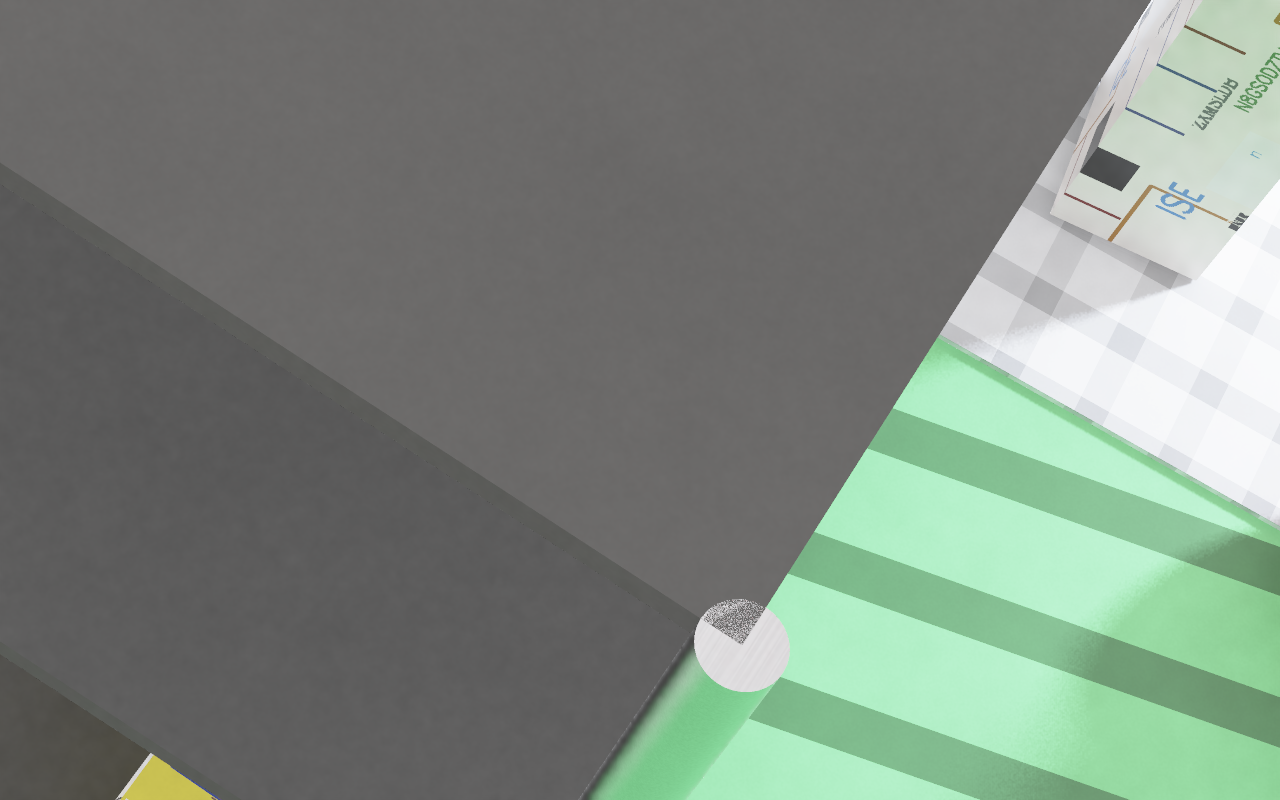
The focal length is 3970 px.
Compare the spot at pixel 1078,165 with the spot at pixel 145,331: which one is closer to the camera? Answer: the spot at pixel 145,331
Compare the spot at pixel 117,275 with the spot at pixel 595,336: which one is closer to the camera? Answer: the spot at pixel 595,336
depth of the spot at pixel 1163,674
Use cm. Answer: about 101.3 cm
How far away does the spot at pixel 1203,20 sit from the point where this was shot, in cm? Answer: about 95.5 cm
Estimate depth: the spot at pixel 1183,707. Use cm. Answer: about 101.1 cm
